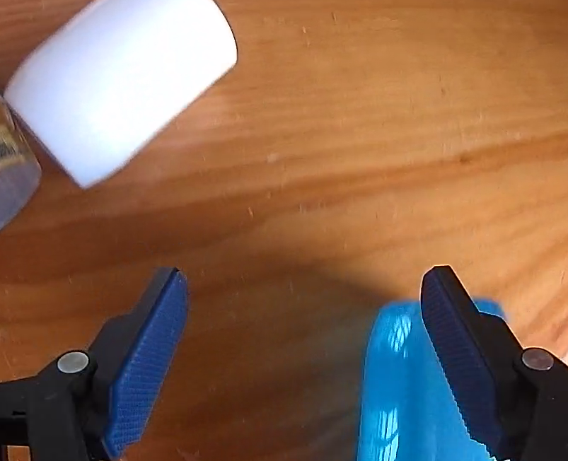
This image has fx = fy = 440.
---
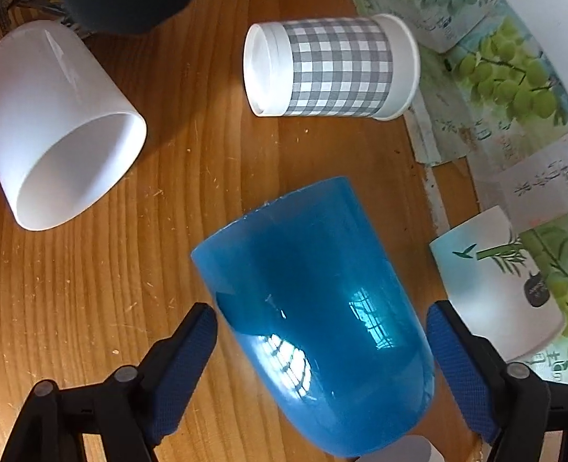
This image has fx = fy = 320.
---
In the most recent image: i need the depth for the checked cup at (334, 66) 148 millimeters
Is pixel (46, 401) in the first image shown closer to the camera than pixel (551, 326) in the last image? Yep
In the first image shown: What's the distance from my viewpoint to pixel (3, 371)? 161 millimeters
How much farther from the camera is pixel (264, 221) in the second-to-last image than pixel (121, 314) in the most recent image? 71 millimeters
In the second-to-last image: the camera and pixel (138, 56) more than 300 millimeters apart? Nope
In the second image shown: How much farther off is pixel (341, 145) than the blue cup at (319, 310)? 98 millimeters
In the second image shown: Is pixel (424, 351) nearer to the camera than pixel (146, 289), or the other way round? Pixel (424, 351)
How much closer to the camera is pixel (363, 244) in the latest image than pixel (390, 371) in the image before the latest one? 31 millimeters
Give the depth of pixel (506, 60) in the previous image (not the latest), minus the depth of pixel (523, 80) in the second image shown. 54 millimeters
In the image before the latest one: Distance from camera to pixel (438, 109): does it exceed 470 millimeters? Nope
